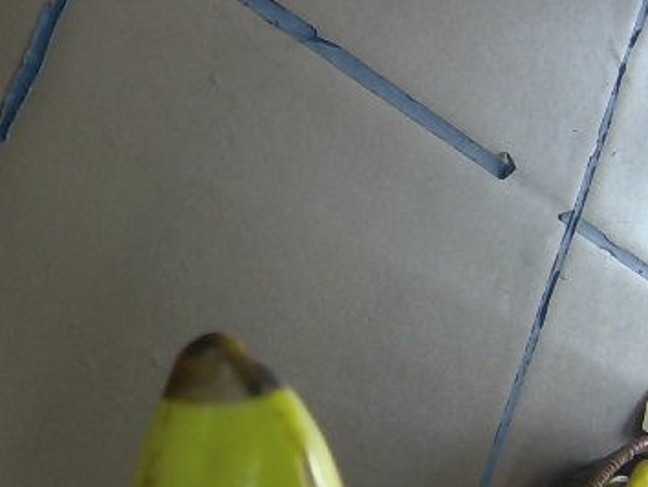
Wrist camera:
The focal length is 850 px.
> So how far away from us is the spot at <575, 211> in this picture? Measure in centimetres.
59.2 cm
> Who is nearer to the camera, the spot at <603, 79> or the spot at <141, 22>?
The spot at <141, 22>
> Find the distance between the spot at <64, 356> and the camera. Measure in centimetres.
33.9 cm
